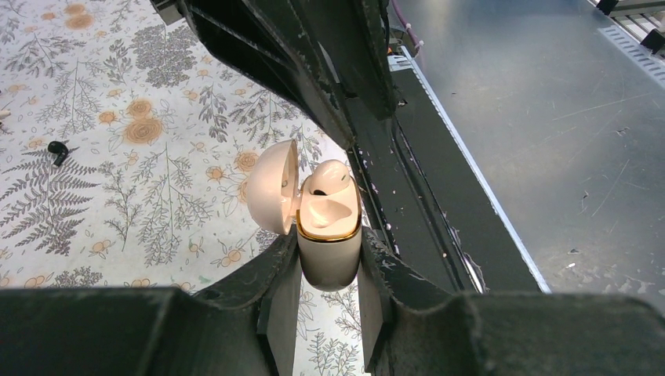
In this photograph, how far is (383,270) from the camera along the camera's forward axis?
0.307ft

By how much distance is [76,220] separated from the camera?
1.126ft

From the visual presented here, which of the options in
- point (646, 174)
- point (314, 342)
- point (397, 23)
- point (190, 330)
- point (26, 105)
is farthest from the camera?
point (397, 23)

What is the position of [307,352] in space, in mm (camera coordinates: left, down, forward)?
(23, 136, 284)

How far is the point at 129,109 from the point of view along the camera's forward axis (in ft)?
1.407

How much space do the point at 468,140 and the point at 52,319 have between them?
434mm

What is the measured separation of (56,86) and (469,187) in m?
0.546

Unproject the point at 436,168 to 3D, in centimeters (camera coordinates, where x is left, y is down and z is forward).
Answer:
(-11.8, -2.6, 38.8)

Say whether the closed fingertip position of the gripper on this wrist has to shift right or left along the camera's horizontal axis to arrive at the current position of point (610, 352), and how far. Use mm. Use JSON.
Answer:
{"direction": "right", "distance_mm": 27}

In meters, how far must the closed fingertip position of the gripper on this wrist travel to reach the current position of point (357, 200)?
0.030

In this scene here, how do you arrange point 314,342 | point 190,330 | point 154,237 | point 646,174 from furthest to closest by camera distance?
point 646,174 → point 154,237 → point 314,342 → point 190,330

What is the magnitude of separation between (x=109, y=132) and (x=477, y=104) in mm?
470

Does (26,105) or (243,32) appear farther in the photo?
(26,105)

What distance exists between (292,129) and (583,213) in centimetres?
34.2

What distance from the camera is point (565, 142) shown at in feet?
1.368

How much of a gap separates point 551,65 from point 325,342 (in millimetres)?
507

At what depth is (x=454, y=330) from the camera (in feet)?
0.120

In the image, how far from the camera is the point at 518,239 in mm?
344

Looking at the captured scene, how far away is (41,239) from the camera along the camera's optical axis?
33.1 centimetres

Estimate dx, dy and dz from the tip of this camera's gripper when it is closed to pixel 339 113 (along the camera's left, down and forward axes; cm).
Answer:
(-0.4, -4.8, -2.4)

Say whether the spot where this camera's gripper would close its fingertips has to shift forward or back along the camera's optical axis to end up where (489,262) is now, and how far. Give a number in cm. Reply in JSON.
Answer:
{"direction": "forward", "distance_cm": 17.9}

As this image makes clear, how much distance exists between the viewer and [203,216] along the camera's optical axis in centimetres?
35.1

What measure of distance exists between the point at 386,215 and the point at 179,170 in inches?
9.33

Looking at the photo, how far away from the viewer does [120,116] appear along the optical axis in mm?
423

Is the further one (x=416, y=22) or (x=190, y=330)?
(x=416, y=22)

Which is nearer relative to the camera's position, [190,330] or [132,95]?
[190,330]

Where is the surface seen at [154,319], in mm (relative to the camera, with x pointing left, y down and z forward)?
(18, 13, 33)
